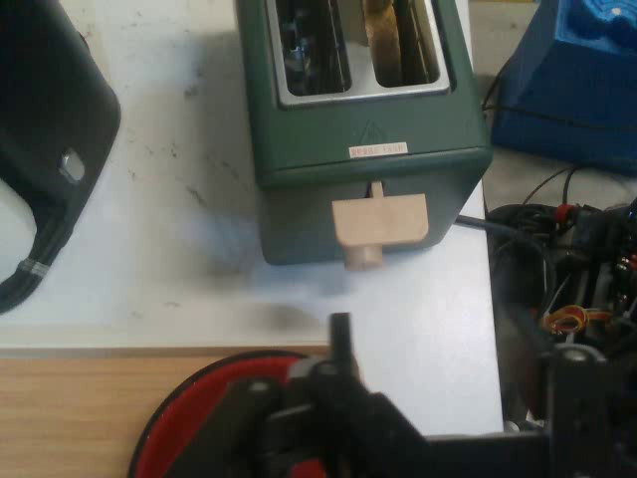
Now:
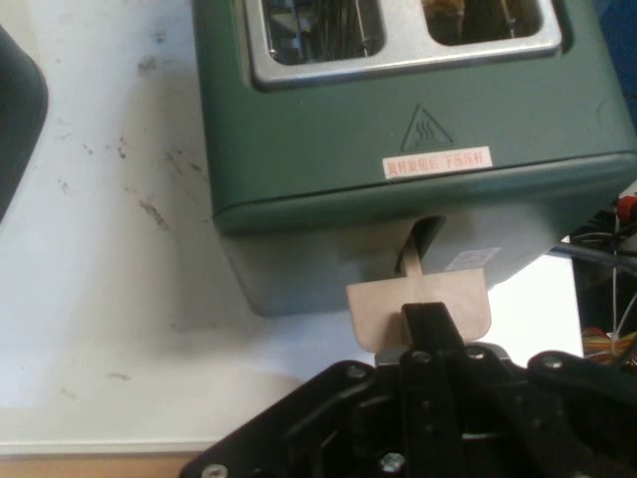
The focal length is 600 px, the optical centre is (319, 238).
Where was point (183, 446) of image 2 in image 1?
[217, 350]
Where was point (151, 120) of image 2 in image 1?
[193, 131]
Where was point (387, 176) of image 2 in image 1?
[351, 156]
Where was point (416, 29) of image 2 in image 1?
[370, 77]
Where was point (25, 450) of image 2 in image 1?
[109, 350]
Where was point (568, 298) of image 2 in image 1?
[483, 258]
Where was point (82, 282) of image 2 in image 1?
[146, 241]
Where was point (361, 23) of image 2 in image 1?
[340, 72]
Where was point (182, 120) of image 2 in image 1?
[215, 131]
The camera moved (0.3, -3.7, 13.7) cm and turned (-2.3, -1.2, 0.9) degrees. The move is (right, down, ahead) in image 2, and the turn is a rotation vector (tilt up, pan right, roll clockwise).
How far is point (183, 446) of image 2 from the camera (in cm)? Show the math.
Match in image 1: (217, 350)
Lens distortion: small
With the camera's turn undone = (217, 350) rotated by (2.3, 1.2, -0.9) degrees = (232, 326)
Disparity in y = 326 - 446 = -120 px
Pixels from centre = 326 - 238 = 88 px
Depth = (focal length * move down - pixels from centre * move ahead) / disparity = (600 * (-3.7) - 88 * 13.7) / (-120) = (-2220 - 1205.6) / (-120) = -3425.6 / (-120) = 28.5 cm
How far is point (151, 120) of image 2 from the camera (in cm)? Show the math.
Match in image 1: (193, 131)
Lens distortion: small
With the camera's turn undone = (193, 131) rotated by (2.3, 1.2, -0.9) degrees = (203, 108)
Disparity in x = 203 - 151 = 52 px
Pixels from centre = 203 - 319 = -116 px
Depth = (focal length * move right - pixels from centre * move ahead) / disparity = (600 * 0.3 - (-116) * 13.7) / 52 = (180 - (-1589.2)) / 52 = 1769.2 / 52 = 34.0 cm
